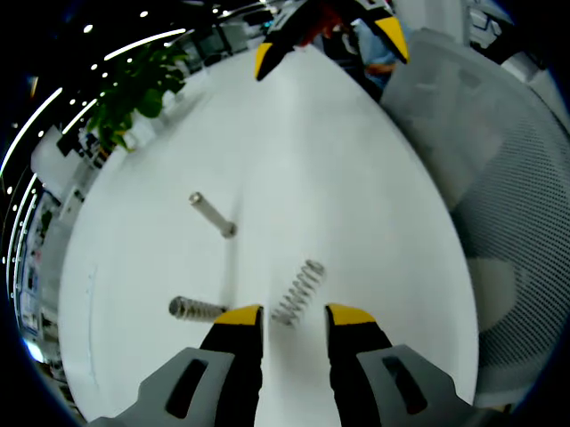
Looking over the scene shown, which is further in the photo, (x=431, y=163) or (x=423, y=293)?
(x=431, y=163)

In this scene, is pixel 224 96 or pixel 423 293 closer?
pixel 423 293

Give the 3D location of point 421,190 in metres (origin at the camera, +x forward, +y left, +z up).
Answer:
(0.149, -0.125, 0.026)

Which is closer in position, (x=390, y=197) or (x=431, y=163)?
(x=390, y=197)

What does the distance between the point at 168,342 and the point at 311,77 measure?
1.719 ft

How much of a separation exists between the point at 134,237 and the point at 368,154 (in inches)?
13.30

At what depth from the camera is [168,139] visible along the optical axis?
0.364 m

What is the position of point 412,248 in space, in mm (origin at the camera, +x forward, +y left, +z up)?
(127, -97, -24)

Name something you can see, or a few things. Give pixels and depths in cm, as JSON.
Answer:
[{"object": "loose spring", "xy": [299, 292], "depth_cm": 13.3}, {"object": "bare pin", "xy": [212, 214], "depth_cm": 14.7}]

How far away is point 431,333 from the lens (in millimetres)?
90

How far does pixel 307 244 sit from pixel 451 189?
0.584 ft

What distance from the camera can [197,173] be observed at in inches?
9.55

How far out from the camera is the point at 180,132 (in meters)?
0.360

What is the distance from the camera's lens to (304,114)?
0.840 feet

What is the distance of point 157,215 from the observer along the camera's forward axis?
22.1 cm

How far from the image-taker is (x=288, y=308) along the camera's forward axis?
12.8cm

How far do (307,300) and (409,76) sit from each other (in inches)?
11.94

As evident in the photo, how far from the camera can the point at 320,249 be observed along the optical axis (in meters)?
0.147
